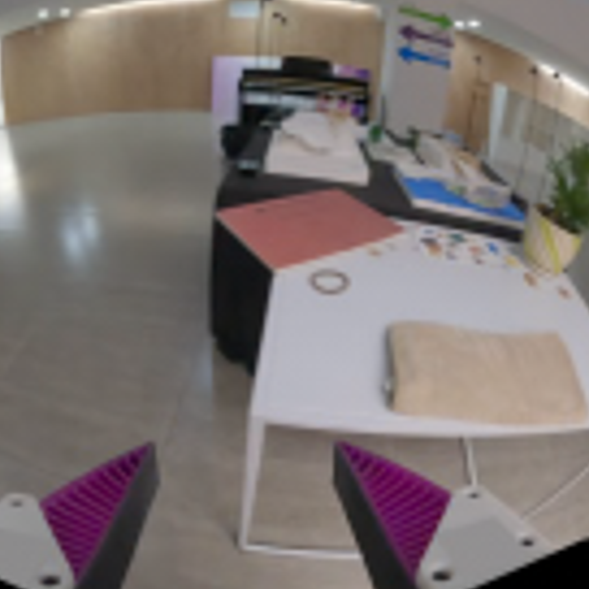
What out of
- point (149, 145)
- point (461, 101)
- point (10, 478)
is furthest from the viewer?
point (461, 101)

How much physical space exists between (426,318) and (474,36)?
6177 mm

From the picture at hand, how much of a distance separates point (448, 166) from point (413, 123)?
249.9cm

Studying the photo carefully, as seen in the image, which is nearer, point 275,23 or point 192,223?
point 192,223

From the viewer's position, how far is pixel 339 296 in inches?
26.19

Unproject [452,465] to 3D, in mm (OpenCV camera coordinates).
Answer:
(631, 646, 1265)

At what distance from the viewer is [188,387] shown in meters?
1.449

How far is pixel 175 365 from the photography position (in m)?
1.529

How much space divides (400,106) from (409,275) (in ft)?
11.019

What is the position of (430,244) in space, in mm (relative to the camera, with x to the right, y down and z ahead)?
(330, -120, 867)

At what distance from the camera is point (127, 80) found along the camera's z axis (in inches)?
197.91

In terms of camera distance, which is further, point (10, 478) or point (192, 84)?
point (192, 84)

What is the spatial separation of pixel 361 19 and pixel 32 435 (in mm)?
6142

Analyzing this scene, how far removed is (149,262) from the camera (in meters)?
2.108

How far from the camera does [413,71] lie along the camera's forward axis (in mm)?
3168

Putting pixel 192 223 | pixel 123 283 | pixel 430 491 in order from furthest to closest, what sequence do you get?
pixel 192 223 > pixel 123 283 > pixel 430 491

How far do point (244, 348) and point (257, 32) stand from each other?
17.286ft

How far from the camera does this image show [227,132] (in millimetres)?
3508

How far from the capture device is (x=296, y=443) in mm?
1313

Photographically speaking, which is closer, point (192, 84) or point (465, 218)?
point (465, 218)

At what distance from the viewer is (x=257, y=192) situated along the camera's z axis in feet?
3.516

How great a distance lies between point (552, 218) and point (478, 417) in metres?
0.647

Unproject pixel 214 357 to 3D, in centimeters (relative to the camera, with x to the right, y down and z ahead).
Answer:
(-34.3, 27.1, 159.8)
